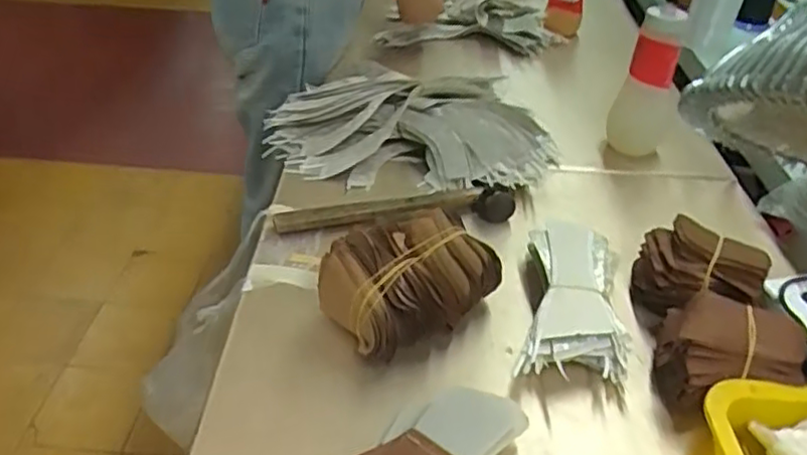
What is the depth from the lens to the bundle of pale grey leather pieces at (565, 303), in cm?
58.6
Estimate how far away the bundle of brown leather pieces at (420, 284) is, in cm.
56.2
